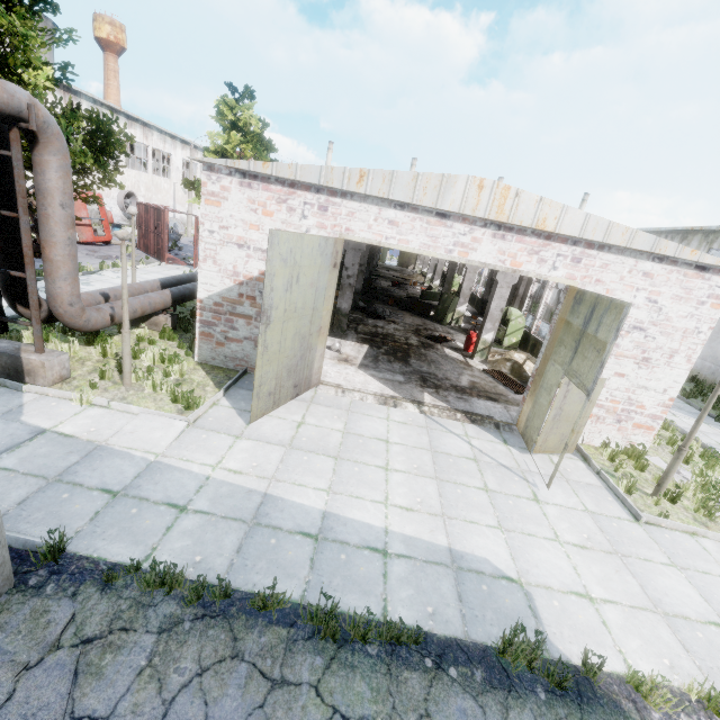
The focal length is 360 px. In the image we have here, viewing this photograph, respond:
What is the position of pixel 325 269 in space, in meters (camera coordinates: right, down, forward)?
(-0.79, -2.08, 8.25)

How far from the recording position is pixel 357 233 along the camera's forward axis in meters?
8.56

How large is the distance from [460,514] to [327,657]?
10.7ft

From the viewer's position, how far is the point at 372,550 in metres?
5.20

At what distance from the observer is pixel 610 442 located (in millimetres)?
9648

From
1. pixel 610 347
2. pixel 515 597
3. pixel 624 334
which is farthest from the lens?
pixel 624 334

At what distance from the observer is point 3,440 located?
5785 millimetres

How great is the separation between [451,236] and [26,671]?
925 cm

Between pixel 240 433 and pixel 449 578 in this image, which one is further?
pixel 240 433

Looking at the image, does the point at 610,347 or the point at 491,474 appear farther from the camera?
the point at 491,474

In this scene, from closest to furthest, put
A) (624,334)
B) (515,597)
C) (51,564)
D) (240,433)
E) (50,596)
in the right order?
(50,596), (51,564), (515,597), (240,433), (624,334)

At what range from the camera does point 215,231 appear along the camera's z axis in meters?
8.82

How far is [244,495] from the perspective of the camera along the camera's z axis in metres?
5.72

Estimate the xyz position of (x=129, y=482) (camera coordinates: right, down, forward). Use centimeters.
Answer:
(-353, 187, 553)

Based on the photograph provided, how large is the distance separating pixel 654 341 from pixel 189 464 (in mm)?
10685

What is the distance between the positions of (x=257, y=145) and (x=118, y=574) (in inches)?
857

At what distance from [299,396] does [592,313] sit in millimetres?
6772

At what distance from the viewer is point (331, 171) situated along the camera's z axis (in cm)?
796

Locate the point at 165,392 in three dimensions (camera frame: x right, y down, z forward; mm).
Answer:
(-4397, 726, 8156)

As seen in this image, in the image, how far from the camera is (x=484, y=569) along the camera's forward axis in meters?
5.27

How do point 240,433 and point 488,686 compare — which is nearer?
point 488,686

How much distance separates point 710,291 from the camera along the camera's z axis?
834cm

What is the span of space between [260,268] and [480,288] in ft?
76.8
